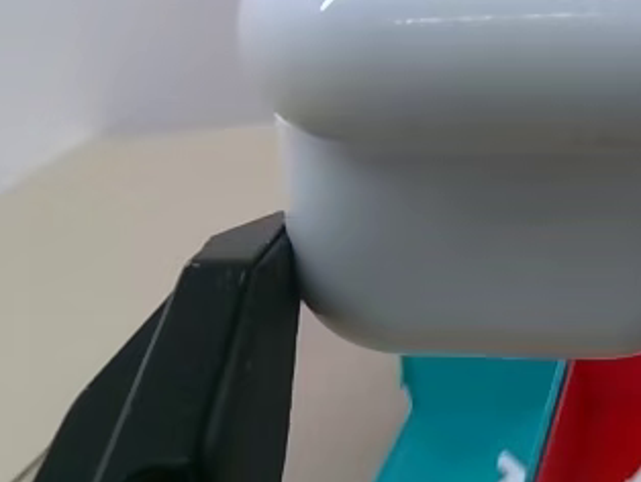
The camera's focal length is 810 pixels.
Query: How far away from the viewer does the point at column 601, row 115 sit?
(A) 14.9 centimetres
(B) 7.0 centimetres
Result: B
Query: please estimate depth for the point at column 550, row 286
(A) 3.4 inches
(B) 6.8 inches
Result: A
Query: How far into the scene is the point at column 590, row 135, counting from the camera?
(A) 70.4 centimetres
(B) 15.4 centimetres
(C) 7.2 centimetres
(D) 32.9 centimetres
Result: C
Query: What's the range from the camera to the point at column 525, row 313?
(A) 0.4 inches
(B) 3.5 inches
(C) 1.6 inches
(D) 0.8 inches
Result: B
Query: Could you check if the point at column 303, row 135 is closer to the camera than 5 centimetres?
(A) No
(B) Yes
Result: A
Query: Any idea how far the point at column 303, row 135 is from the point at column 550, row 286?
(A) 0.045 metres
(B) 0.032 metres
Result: B
